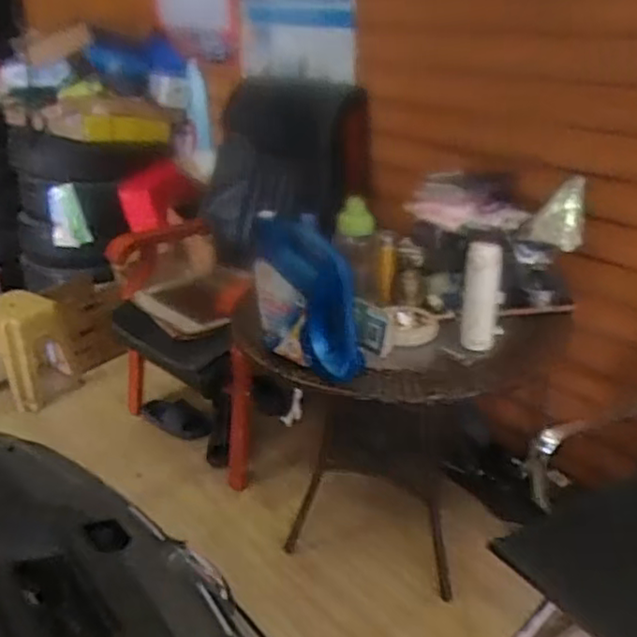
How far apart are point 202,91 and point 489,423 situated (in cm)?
157.5

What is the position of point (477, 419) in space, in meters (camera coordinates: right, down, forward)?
(0.497, 0.315, 2.078)

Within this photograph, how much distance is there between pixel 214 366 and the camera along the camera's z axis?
2.017 metres

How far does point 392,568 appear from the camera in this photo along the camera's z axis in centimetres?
179.8

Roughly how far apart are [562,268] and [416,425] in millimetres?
667

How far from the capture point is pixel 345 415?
2.066m

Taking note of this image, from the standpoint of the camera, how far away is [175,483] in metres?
2.305

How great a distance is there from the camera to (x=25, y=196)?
2583 mm

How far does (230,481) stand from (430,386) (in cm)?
97.8

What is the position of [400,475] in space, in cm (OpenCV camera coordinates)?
(25.8, 49.4, 208.7)

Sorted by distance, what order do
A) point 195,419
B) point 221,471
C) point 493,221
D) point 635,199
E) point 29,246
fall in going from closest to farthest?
point 635,199 < point 493,221 < point 221,471 < point 195,419 < point 29,246

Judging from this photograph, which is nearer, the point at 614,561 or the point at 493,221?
the point at 614,561

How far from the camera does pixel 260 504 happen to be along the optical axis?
79.38 inches

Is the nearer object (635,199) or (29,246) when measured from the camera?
(635,199)

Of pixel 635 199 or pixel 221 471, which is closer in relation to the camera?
pixel 635 199

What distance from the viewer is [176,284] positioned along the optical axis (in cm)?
238.2

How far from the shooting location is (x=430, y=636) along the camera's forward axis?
1.620 meters

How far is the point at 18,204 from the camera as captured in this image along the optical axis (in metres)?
2.598

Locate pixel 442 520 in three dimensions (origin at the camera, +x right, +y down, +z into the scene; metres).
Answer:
(0.362, 0.588, 1.933)

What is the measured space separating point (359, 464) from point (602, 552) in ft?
3.029

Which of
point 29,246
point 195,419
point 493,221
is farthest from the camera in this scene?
point 29,246

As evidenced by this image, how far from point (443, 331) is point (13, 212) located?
1868 mm

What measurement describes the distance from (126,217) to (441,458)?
163.8cm
